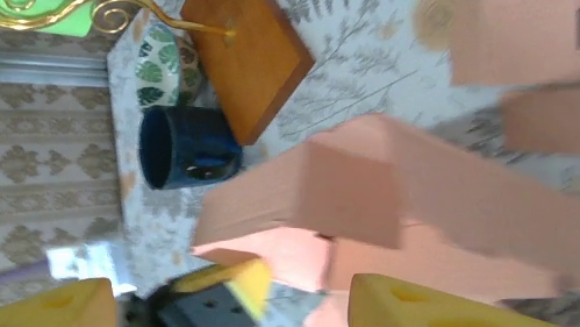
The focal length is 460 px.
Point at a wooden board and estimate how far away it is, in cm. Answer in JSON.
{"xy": [255, 72], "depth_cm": 44.1}
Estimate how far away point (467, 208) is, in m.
0.157
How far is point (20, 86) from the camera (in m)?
0.845
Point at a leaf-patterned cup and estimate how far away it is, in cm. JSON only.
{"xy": [167, 66], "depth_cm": 59.5}
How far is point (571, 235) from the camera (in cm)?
19.2
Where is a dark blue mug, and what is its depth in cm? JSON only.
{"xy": [188, 147], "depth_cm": 44.2}
